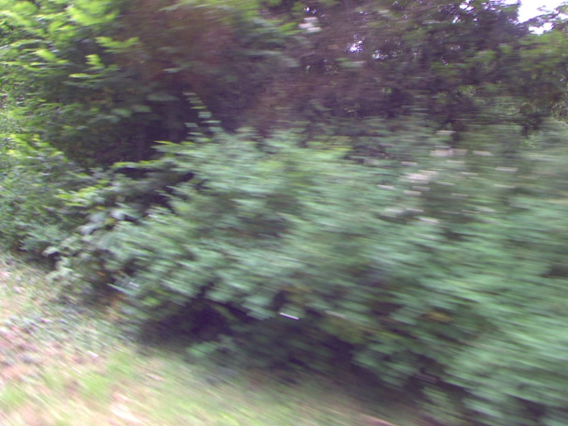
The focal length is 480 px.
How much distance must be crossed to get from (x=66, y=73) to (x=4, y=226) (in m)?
1.97

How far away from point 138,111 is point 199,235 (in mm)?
1654

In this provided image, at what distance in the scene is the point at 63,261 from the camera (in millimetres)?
5731

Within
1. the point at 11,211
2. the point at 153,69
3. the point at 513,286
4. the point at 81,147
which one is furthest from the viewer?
the point at 81,147

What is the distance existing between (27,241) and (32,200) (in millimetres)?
553

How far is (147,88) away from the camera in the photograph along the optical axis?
4.64 meters

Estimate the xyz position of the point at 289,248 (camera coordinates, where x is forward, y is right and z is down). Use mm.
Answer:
(3242, 40, 228)

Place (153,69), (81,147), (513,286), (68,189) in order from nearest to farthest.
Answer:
(513,286) < (153,69) < (68,189) < (81,147)

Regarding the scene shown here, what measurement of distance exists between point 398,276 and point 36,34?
5.04 metres

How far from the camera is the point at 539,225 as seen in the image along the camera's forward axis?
2.65m

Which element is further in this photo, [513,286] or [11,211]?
[11,211]

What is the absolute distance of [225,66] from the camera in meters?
4.77

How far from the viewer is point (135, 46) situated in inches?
174

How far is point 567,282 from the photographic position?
9.21ft

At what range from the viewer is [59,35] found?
5.48 metres

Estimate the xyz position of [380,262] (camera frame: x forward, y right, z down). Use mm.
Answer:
(2775, 562, 277)

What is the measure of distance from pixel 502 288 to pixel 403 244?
704 mm

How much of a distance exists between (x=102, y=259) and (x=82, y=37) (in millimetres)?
2165

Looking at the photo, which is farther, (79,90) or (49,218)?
(49,218)

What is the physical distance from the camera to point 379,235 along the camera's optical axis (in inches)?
128

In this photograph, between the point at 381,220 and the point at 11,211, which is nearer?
the point at 381,220

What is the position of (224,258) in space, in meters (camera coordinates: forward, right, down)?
(3.63, -0.44, 0.33)

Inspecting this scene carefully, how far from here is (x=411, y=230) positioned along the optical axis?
348 centimetres
